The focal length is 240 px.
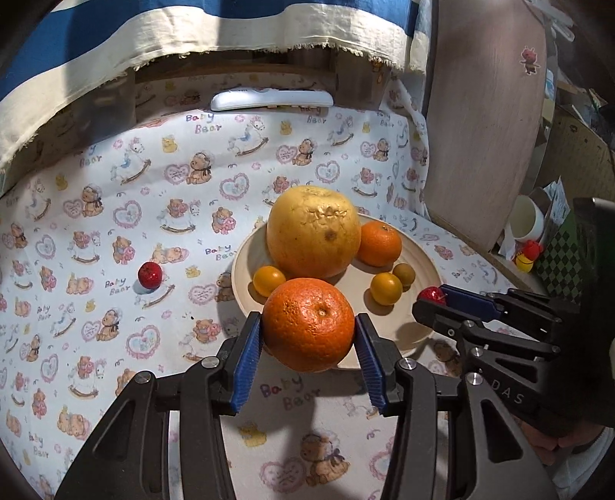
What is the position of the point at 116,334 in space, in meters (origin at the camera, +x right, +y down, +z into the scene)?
(-0.172, 0.070, 0.154)

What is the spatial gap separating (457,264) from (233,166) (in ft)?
1.020

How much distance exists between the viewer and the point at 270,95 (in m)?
0.207

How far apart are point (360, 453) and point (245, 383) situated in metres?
0.103

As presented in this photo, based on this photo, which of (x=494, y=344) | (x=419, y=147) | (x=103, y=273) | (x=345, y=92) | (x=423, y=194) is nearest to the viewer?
(x=494, y=344)

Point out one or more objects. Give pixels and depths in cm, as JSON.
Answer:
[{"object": "white remote", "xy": [271, 99], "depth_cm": 20.9}, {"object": "printed cloth", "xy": [115, 215], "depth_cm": 19.4}, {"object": "pale bowl", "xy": [419, 269], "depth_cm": 22.7}, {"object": "large orange", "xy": [308, 324], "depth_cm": 10.0}]

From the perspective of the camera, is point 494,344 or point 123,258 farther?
point 123,258

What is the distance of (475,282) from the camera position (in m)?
0.252

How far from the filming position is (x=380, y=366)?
0.075 meters

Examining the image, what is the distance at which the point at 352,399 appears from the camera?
0.141 meters

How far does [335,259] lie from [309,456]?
0.482 ft

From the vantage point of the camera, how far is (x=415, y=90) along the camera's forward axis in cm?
31.6

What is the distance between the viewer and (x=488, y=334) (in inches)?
3.82

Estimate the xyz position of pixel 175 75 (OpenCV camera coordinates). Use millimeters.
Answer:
(-190, -263, 228)

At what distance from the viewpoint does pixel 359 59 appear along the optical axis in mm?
243

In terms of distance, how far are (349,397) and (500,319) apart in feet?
0.404

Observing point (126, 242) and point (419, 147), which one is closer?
point (126, 242)

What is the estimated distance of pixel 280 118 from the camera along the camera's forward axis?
0.762 feet
